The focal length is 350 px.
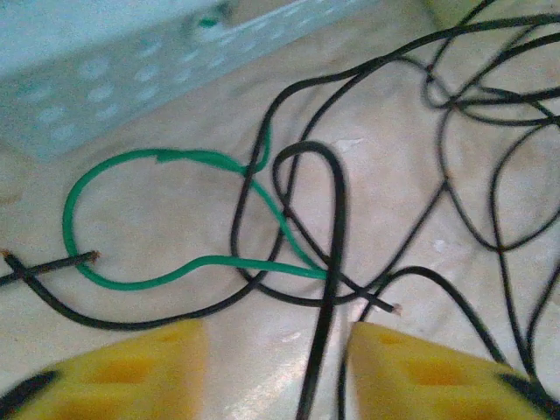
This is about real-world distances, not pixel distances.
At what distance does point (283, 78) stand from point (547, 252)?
0.606ft

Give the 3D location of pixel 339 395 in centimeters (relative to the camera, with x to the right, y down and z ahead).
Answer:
(2.8, 8.0, 15.0)

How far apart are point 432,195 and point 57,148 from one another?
0.561ft

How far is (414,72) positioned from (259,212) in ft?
0.39

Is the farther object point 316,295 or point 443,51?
point 443,51

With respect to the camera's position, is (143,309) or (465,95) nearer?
(143,309)

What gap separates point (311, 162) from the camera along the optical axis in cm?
16.1

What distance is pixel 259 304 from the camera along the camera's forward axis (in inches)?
5.73

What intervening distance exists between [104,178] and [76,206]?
0.048ft

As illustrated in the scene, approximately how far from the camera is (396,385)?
62mm

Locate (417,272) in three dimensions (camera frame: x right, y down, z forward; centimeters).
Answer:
(7.2, 3.0, 17.1)

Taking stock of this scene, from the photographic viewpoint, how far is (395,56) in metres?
0.18

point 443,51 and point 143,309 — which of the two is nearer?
point 143,309

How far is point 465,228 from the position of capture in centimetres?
18.6

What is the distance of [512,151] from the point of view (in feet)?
0.66

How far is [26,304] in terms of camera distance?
0.392 feet

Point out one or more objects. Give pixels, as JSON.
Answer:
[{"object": "black strand", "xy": [322, 350]}]

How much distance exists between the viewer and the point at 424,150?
18.4cm
